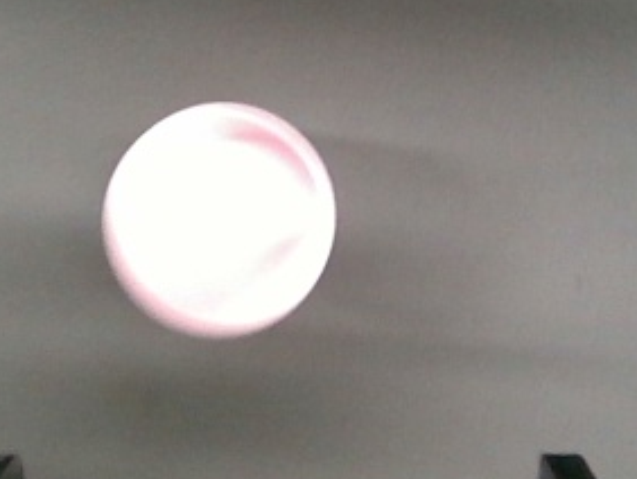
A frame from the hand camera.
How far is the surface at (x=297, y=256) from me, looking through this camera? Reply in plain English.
I'd estimate 301 mm.
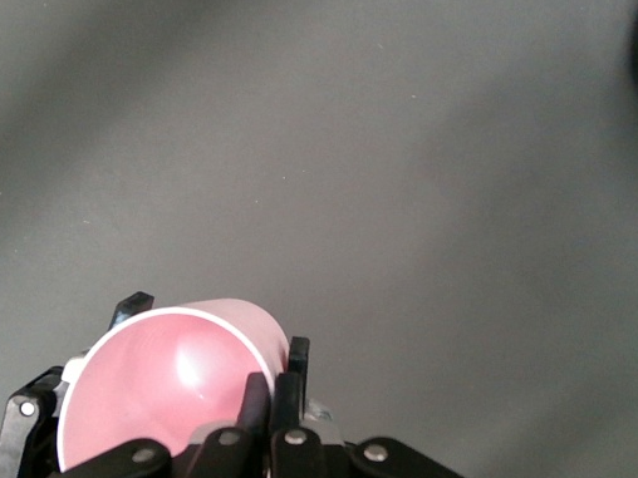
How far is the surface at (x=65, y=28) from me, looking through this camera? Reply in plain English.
I'd estimate 506 mm.
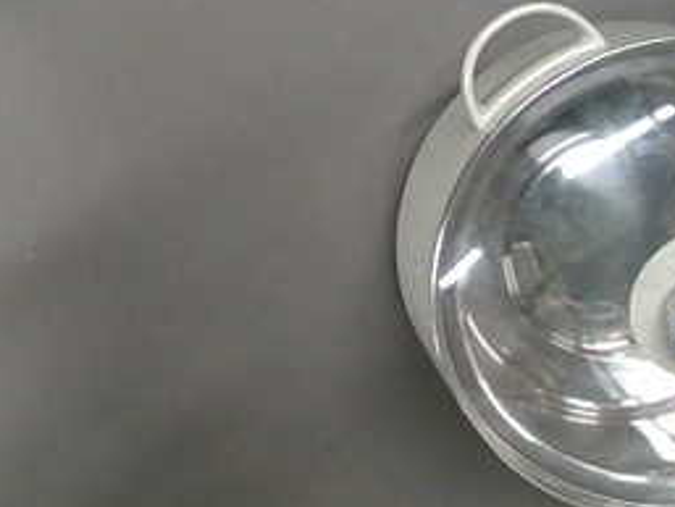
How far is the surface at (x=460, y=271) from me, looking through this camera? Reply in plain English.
I'd estimate 512 mm.
